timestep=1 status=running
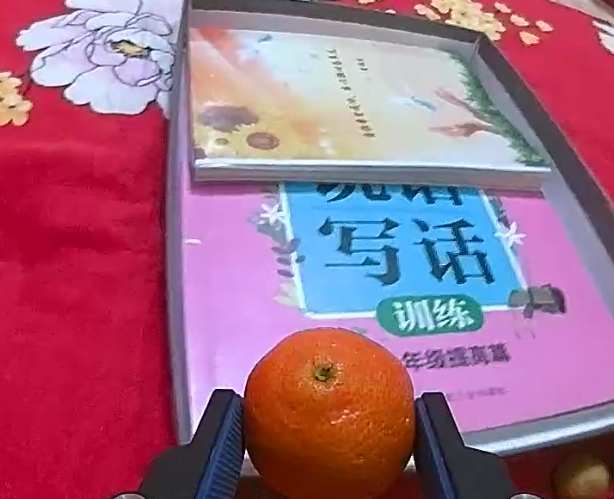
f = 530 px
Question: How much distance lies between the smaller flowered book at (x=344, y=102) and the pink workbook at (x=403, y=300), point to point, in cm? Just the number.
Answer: 13.1

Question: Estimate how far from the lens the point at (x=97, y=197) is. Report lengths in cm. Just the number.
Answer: 22.6

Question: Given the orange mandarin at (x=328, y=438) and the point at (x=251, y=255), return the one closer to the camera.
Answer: orange mandarin at (x=328, y=438)

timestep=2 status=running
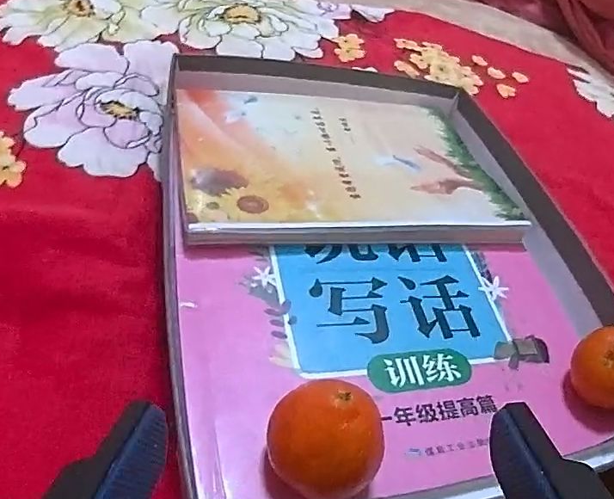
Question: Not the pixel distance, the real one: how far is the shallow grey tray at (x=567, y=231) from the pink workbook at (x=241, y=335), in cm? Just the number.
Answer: 20.1

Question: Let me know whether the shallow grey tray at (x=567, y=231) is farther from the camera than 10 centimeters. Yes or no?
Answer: Yes.

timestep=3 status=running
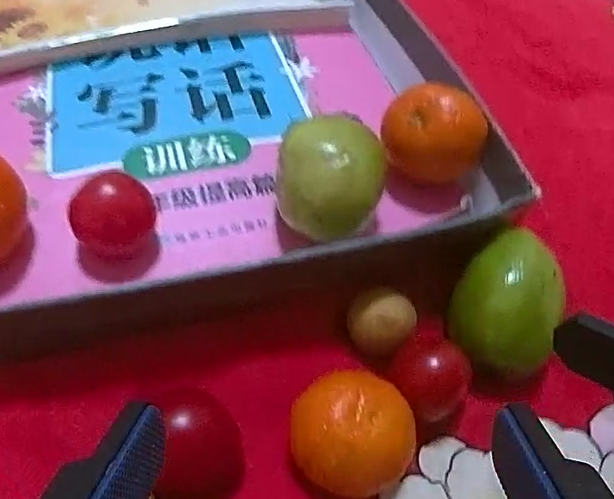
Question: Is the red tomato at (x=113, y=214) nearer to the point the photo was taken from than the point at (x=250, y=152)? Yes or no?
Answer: Yes.

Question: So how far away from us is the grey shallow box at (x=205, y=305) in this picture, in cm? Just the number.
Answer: 16.1

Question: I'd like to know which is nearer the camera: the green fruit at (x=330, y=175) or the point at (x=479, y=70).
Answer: green fruit at (x=330, y=175)

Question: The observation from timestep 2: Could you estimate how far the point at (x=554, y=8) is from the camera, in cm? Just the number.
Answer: 73.1

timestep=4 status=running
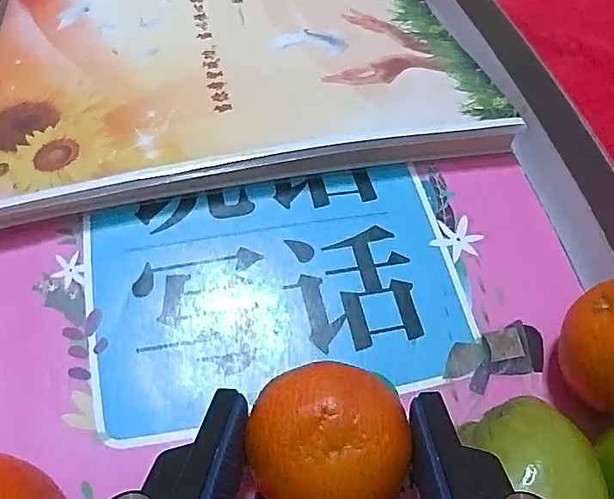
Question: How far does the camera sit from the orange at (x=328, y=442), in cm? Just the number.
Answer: 10.2

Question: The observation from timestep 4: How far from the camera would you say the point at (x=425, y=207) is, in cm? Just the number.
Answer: 17.7

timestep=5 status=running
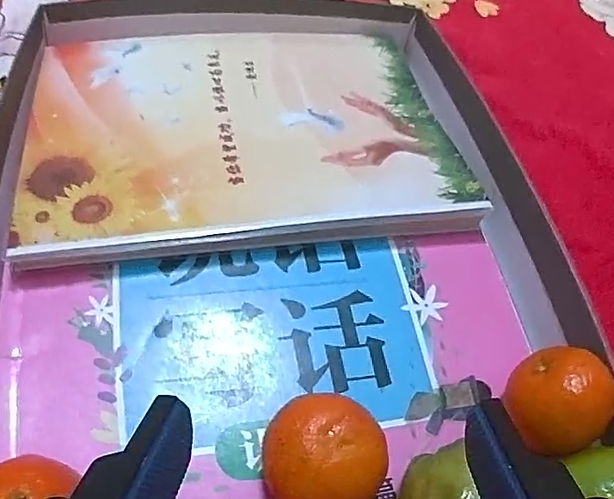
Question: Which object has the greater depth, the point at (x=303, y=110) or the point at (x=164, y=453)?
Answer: point at (x=303, y=110)

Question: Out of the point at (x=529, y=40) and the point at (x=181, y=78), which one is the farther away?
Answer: point at (x=529, y=40)

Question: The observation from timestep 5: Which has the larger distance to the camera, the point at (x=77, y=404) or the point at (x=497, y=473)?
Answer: point at (x=77, y=404)

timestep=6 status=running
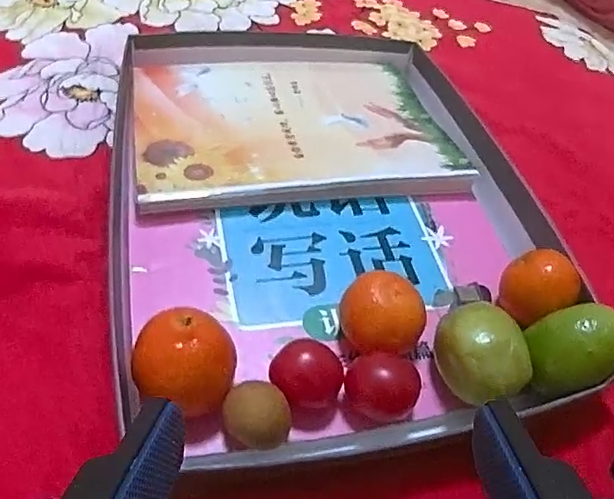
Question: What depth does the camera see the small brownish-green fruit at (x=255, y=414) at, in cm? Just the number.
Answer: 18.5

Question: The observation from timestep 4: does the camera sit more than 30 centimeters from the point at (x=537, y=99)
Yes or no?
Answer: No.

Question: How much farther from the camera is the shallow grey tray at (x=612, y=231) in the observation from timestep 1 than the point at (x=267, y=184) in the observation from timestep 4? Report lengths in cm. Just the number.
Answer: 8.0

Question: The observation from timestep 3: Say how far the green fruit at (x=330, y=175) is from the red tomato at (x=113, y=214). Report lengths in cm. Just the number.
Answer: 7.0

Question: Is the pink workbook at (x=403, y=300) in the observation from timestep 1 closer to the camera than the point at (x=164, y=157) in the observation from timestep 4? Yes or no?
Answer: No.

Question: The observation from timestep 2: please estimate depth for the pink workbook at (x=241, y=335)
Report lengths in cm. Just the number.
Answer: 22.3

